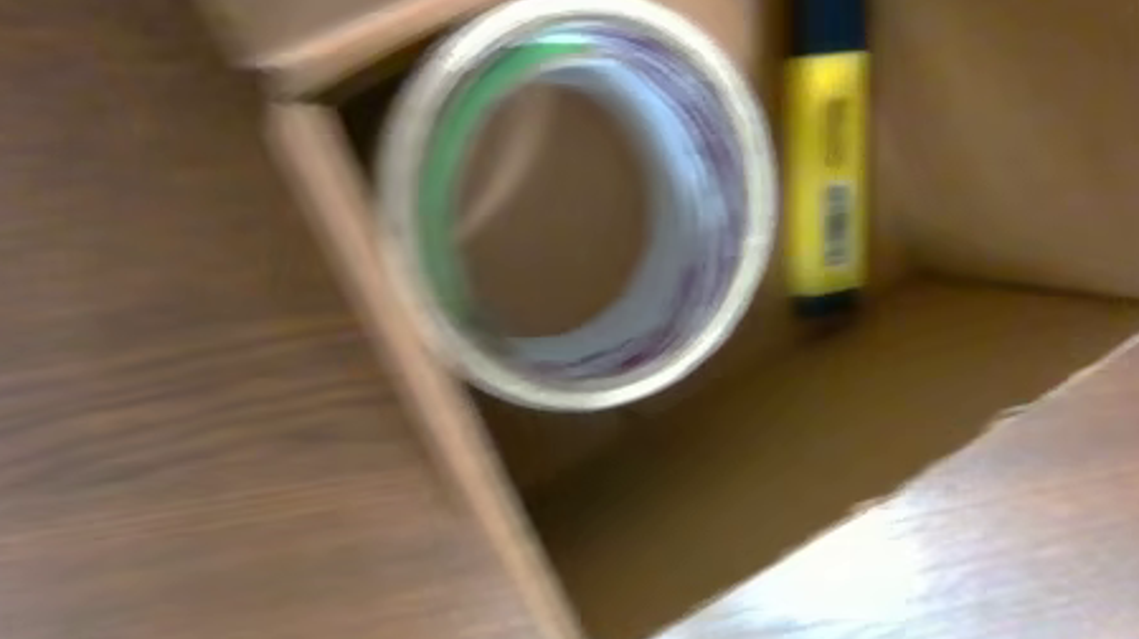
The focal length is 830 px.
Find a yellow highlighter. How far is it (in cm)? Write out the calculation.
Location: (825, 74)
Opposite edges: (785, 144), (866, 144)
Span in pixels = 866 - 785 = 81 px
Real span ~ 2.7 cm
Distance from the camera = focal length * real span / span in pixels = 830 * 2.7 / 81 = 27.7 cm
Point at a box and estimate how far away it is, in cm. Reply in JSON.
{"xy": [640, 503], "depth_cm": 24.5}
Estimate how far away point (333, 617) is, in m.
0.27
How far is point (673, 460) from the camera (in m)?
0.26
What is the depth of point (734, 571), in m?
0.20
